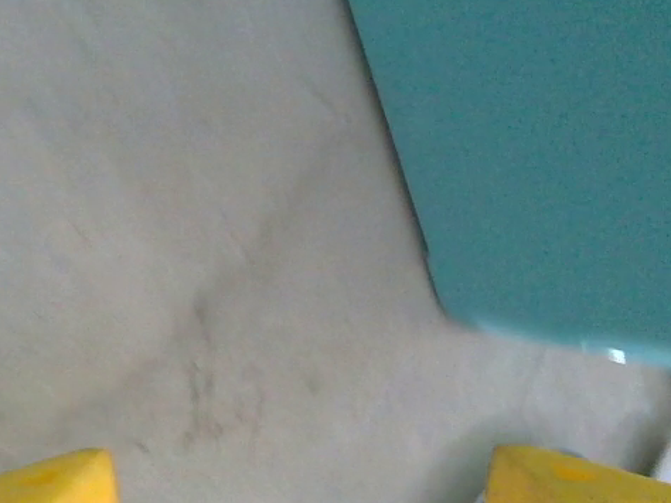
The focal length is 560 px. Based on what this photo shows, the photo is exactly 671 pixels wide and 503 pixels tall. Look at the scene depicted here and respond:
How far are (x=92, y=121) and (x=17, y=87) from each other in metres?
0.019

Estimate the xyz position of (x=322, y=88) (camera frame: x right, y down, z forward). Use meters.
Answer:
(-0.005, -0.057, 0.198)

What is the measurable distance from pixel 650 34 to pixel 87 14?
0.456 ft

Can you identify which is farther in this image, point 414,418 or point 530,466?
point 414,418

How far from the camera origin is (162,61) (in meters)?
0.158

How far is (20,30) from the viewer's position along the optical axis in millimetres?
133

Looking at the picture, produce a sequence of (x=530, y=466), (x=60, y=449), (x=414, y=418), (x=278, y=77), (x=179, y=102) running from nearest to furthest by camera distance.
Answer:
(x=530, y=466)
(x=60, y=449)
(x=179, y=102)
(x=278, y=77)
(x=414, y=418)

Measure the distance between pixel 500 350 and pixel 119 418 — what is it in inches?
7.25

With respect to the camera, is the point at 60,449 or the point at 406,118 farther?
the point at 406,118

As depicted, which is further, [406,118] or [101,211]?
[406,118]

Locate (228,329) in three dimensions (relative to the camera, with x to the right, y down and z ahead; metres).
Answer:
(-0.033, 0.024, 0.170)

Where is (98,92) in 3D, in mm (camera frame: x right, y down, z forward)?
(-63, -43, 145)

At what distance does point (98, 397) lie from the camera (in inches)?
5.60

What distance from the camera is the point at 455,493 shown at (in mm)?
244

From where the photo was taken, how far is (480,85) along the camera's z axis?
0.172 m

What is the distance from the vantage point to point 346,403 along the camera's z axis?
201 millimetres

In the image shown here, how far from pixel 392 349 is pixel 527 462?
5.41 inches

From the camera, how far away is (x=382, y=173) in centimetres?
21.7

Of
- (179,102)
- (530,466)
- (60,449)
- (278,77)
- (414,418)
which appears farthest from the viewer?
(414,418)

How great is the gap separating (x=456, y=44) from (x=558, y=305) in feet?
0.290

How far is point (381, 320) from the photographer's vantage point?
215 millimetres

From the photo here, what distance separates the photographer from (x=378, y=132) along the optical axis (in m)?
0.216

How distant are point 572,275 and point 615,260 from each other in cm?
1.5
